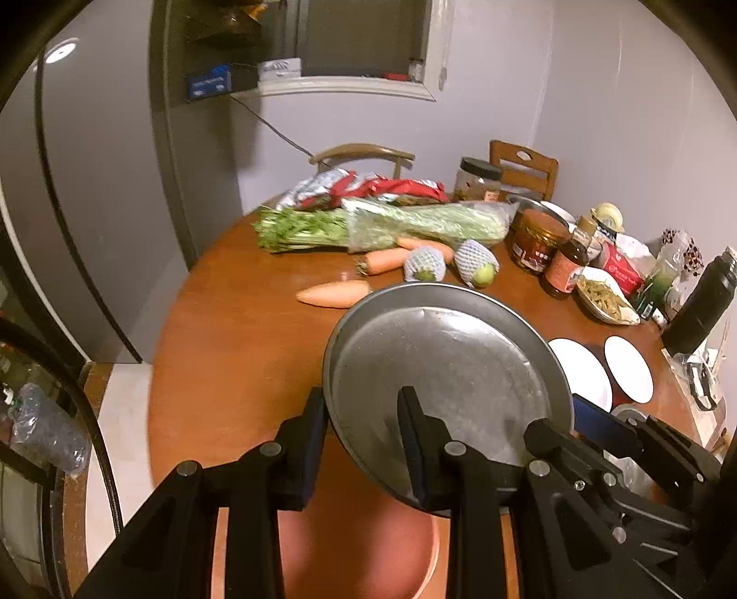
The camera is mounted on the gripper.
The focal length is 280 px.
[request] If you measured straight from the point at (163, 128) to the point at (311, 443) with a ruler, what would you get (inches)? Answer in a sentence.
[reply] That's roughly 31.7 inches.
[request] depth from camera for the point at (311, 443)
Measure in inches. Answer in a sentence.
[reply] That's 3.4 inches.
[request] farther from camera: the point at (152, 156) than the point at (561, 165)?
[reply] Nope
